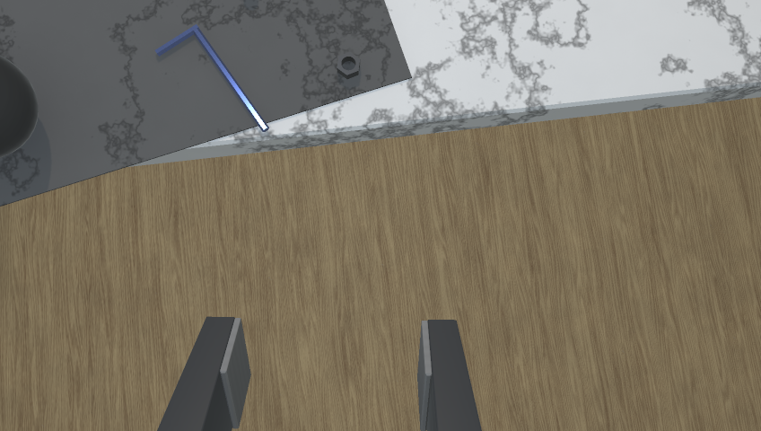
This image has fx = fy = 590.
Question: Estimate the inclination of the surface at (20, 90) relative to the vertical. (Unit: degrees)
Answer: 14°

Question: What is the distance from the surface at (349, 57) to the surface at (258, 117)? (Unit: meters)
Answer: 0.065 m

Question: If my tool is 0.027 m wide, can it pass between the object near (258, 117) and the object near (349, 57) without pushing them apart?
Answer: Yes

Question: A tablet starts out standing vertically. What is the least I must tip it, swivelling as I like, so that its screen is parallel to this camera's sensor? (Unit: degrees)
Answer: 81°

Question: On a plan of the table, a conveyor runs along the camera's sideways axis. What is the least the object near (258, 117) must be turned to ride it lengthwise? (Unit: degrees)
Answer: 55°

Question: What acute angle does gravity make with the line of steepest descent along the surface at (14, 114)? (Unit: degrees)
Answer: 15°

